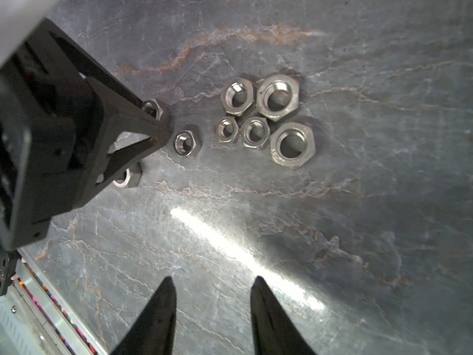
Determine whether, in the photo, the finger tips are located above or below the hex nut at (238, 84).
The finger tips appear below the hex nut at (238, 84) in the photo.
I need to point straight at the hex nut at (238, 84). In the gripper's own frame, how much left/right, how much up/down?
It's 1.7 cm to the right and 7.8 cm up in the gripper's frame.
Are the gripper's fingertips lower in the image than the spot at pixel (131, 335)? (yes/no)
No.
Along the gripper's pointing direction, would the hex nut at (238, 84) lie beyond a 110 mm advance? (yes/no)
No
